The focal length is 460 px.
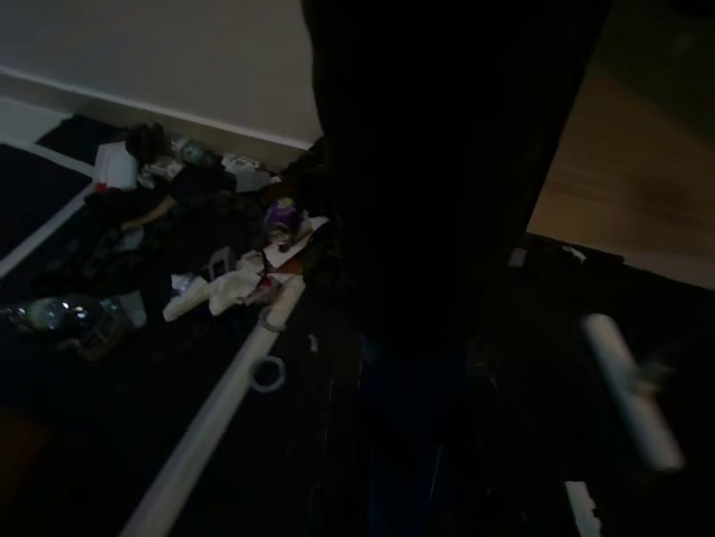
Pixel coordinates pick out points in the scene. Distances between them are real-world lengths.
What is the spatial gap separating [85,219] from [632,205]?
1.192 metres

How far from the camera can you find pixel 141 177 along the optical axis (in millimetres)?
1082

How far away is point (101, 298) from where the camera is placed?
0.862 metres

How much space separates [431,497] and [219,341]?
78.8 centimetres

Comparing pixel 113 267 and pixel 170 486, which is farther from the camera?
pixel 113 267

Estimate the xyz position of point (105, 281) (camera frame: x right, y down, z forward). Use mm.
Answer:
(-506, 26, 902)

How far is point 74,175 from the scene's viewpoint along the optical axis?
1120 millimetres

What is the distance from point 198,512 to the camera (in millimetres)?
649

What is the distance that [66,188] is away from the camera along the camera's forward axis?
1090mm

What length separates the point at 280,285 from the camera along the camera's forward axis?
2.882 feet

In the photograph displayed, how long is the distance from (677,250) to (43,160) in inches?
58.28

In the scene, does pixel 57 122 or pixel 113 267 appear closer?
pixel 113 267

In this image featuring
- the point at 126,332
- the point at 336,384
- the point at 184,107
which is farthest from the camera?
the point at 184,107

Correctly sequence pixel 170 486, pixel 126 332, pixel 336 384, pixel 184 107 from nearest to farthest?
pixel 336 384 < pixel 170 486 < pixel 126 332 < pixel 184 107

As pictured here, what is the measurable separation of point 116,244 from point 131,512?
538mm

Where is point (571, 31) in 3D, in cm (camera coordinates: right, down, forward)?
(3.0, -3.4, 6.4)

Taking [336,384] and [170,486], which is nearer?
[336,384]

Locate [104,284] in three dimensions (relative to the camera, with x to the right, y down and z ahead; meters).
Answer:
(-0.507, 0.033, 0.899)

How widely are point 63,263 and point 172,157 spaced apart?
35.8 cm

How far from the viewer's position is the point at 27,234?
1007 millimetres

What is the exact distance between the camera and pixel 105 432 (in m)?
0.727

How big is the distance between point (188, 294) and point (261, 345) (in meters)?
0.177

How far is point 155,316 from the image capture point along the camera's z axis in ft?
2.811
